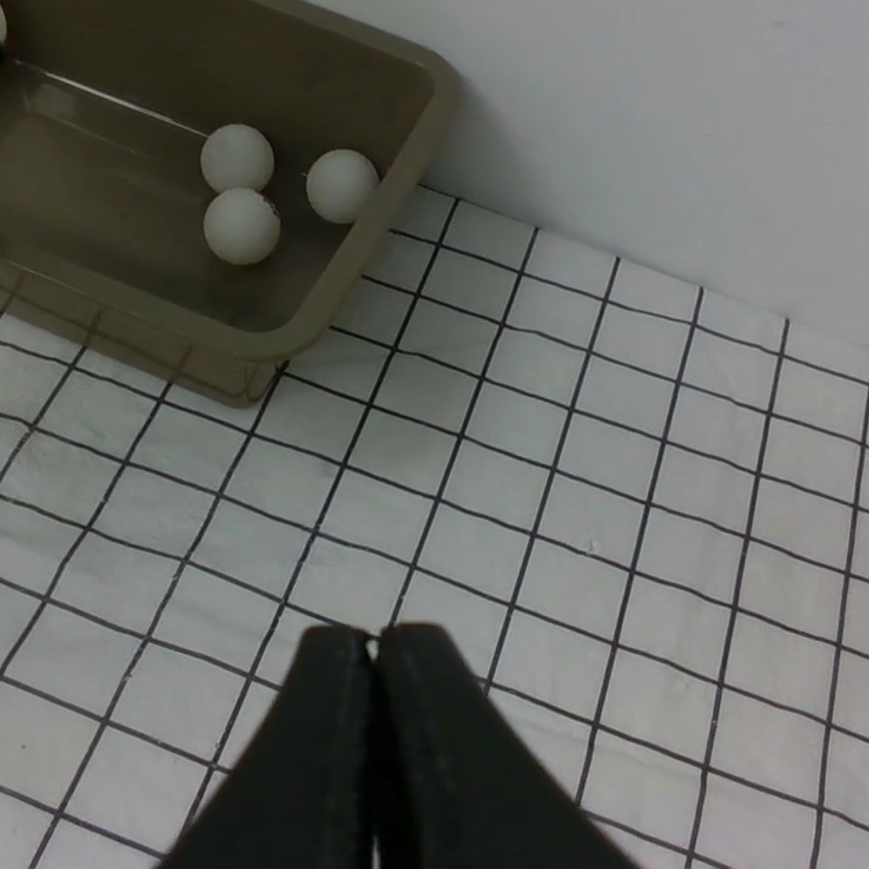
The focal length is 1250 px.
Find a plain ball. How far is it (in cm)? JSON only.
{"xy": [234, 152], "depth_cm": 68.2}
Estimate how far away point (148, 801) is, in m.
0.502
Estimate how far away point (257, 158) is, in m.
0.683
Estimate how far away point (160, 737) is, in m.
0.518
